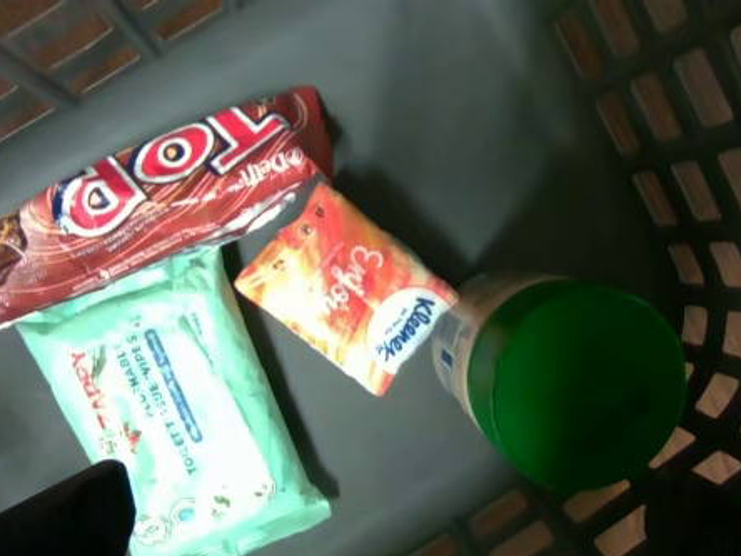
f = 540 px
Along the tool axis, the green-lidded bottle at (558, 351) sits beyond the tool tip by 7 cm.
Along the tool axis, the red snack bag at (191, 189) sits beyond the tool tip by 13 cm.
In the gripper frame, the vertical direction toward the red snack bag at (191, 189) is up.
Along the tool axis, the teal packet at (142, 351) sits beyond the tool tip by 11 cm.
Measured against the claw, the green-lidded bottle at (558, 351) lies right.
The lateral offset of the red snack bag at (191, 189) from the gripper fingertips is 7 cm left.
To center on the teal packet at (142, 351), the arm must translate left.
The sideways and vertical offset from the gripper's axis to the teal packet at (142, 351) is 9 cm left and 4 cm down.
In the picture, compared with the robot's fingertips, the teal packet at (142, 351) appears higher.
